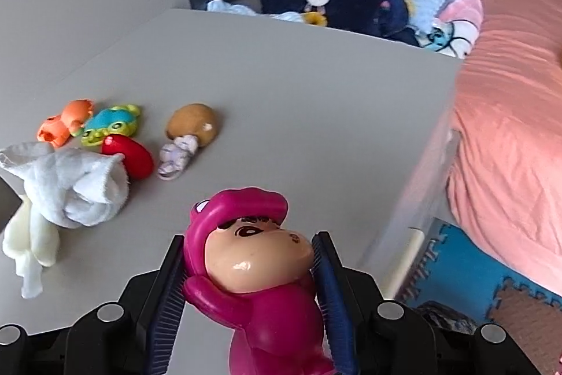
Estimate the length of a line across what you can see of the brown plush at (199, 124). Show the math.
Real size ≈ 4.3 cm
Edge pixels: (171, 117), (218, 130)
Size in pixels = sqrt((218 - 171)^2 + (130 - 117)^2) = 49 px
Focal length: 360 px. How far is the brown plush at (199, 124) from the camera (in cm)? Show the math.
Depth = focal length * real size / size in pixels = 360 * 4.3 / 49 = 31.6 cm
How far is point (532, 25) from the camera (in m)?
0.84
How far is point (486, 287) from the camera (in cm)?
80.0
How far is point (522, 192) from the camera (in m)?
0.62
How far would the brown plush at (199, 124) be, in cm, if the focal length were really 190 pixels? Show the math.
Depth = focal length * real size / size in pixels = 190 * 4.3 / 49 = 16.7 cm
